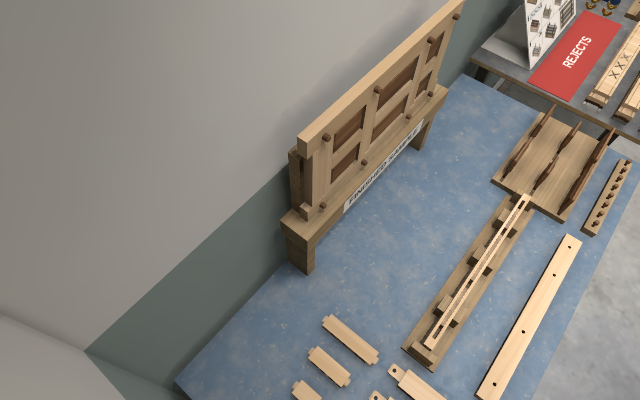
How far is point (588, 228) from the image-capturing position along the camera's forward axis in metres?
1.155

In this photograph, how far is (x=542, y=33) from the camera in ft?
4.716

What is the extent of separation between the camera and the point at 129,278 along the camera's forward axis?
62.3cm

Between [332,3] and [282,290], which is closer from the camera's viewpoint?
[332,3]

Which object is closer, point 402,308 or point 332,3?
point 332,3

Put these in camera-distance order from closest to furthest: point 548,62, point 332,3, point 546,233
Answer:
point 332,3 < point 546,233 < point 548,62

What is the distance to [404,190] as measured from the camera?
1.235m

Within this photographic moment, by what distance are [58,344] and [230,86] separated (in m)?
0.419

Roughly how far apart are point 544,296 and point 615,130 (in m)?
0.653

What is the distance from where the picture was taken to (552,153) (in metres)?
1.297

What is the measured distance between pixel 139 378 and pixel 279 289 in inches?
14.70

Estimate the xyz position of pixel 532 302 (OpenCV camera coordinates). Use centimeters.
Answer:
(53.7, 25.9, 103.8)

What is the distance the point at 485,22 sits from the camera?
4.754ft

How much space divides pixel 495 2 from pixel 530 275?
929 mm

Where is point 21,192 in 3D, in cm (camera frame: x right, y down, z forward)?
(-29.1, -0.7, 40.1)

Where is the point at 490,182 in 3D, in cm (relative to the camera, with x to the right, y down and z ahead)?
(52.1, -5.4, 125.6)

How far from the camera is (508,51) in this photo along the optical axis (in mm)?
1487

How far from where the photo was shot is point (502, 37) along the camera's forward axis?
1.508 m

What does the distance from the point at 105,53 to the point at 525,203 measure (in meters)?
1.079

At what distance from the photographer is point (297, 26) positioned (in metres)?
0.601

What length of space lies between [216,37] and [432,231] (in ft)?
2.806

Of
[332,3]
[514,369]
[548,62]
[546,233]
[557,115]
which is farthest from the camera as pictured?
[557,115]

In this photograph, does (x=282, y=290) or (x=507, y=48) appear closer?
(x=282, y=290)
